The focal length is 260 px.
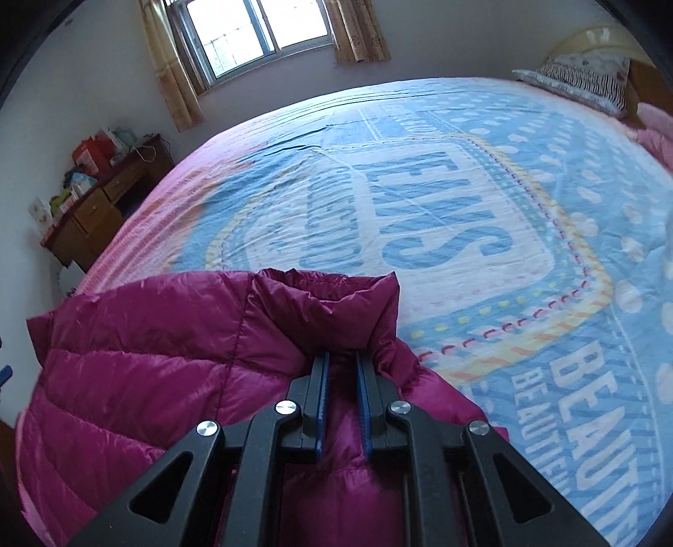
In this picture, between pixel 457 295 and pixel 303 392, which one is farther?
pixel 457 295

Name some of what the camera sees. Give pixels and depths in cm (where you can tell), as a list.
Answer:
- magenta quilted puffer jacket (139,378): 11.7 cm
- striped pillow (584,80)
- window (256,30)
- wooden desk (92,206)
- bed (483,189): 19.8 cm

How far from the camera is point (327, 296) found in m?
0.136

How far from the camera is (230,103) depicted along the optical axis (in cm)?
130.3

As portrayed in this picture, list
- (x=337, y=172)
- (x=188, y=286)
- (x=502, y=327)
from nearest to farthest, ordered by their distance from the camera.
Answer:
(x=502, y=327) < (x=188, y=286) < (x=337, y=172)

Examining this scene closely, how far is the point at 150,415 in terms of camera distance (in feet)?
0.351

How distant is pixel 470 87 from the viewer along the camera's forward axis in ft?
1.752

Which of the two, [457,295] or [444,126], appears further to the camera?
[444,126]

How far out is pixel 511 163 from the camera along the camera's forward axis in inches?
8.63

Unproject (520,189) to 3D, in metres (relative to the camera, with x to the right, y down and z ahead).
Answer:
(0.172, -0.094, 0.188)

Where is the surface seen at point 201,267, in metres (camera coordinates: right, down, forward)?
(-0.132, -0.020, 0.223)

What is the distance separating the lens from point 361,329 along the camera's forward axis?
0.118 m

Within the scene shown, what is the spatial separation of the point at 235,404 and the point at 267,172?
0.323 metres

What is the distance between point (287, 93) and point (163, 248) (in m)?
1.603

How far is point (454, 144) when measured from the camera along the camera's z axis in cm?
27.1

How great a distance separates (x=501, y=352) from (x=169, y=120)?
7.046 ft

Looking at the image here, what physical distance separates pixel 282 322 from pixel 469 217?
0.517 feet

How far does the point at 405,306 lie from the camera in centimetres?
14.4
